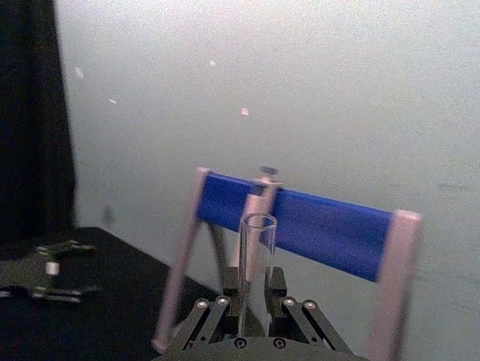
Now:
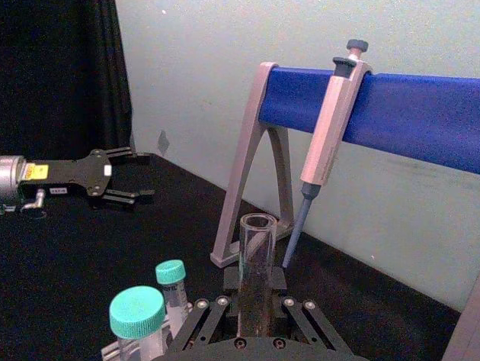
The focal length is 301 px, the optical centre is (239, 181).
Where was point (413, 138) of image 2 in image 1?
[313, 244]
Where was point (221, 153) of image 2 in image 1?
[165, 231]
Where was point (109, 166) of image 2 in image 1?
[53, 264]
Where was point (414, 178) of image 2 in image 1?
hidden
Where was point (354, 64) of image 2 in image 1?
[267, 186]
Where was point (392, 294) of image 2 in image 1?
out of view
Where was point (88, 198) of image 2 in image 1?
[31, 299]
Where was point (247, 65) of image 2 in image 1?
[188, 156]
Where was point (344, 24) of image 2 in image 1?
[266, 135]
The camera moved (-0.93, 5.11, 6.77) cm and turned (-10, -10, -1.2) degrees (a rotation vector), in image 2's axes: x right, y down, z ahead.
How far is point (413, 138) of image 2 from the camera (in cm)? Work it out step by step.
Same point in image 1: (313, 244)
Lens distortion: small
Corrected for the turn = (313, 244) rotated by (10, 10, 1.2) degrees = (369, 195)
Shift in y = 195 - 138 = 57 px
Pixels from centre = 195 - 181 = 14 px
Depth = (focal length × move down - pixels from centre × move ahead) / shift = (301 × 5.11 - 14 × 6.77) / 57 = (1538.11 - 94.78) / 57 = 1443.33 / 57 = 25.3 cm
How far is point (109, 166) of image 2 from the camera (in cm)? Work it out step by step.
Same point in image 1: (53, 264)
Lens distortion: small
Corrected for the turn = (53, 264) rotated by (10, 10, 1.2) degrees = (122, 202)
Shift in y = 202 - 166 = 36 px
Pixels from centre = 202 - 181 = 21 px
Depth = (focal length × move down - pixels from centre × move ahead) / shift = (301 × 5.11 - 21 × 6.77) / 36 = (1538.11 - 142.17) / 36 = 1395.94 / 36 = 38.8 cm
